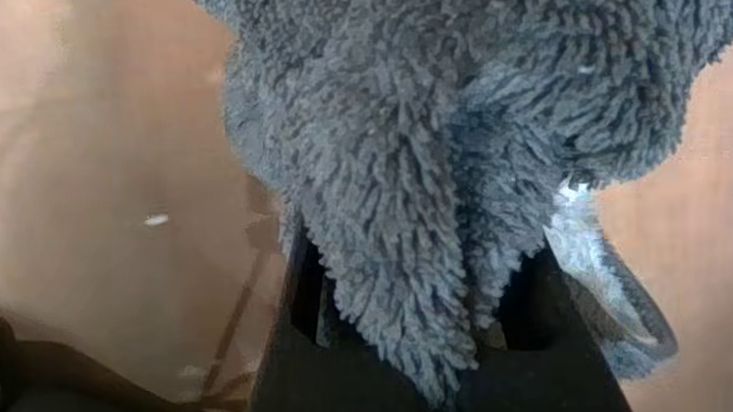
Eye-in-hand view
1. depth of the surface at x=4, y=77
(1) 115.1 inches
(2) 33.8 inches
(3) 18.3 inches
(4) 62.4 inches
(3) 18.3 inches
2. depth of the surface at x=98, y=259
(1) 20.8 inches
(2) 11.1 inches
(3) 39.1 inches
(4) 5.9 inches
(1) 20.8 inches
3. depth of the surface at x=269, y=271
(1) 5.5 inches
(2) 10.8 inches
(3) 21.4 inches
(3) 21.4 inches
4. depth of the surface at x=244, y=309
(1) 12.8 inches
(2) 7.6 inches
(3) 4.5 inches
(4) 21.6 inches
(4) 21.6 inches
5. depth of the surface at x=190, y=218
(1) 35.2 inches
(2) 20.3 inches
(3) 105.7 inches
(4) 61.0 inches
(2) 20.3 inches
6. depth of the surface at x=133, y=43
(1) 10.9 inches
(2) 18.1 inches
(2) 18.1 inches
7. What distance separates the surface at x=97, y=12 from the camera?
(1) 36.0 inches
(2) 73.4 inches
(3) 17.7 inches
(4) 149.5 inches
(3) 17.7 inches
